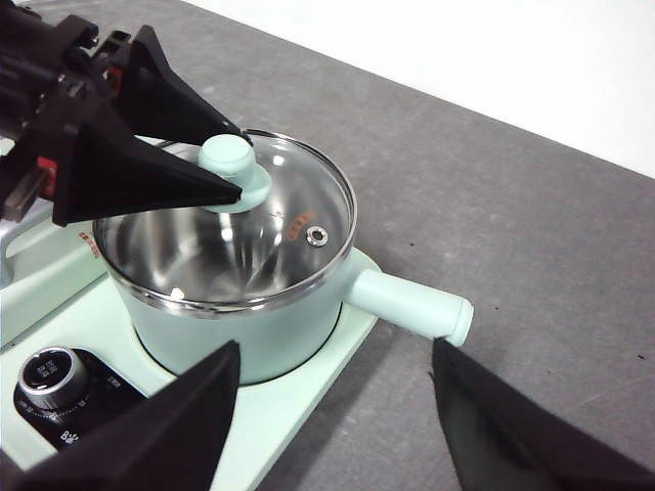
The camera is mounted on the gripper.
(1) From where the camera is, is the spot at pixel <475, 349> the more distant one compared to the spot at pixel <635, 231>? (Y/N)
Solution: N
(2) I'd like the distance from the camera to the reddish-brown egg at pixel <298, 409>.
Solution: Not in frame
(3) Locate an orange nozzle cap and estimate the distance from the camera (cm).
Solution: No orange nozzle cap visible
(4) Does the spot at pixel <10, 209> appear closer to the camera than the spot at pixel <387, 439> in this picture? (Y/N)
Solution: Y
